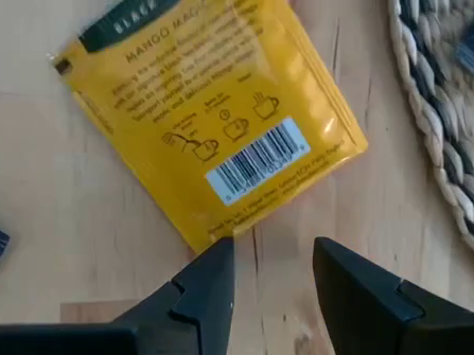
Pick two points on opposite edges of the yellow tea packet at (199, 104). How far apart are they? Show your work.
Physical size: about 6.1 cm
Edge pixels: (122, 156), (305, 34)
Apparent size = sqrt((305 - 122)^2 + (156 - 34)^2) = 220 px
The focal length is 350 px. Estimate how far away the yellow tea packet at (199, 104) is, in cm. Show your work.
Distance = focal length * physical size / apparent size = 350 * 6.1 / 220 = 9.7 cm
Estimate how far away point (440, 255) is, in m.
0.117
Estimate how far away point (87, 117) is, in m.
0.097
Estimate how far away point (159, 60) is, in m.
0.091
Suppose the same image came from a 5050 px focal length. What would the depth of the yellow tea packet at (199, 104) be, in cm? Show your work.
Distance = focal length * physical size / apparent size = 5050 * 6.1 / 220 = 140.0 cm
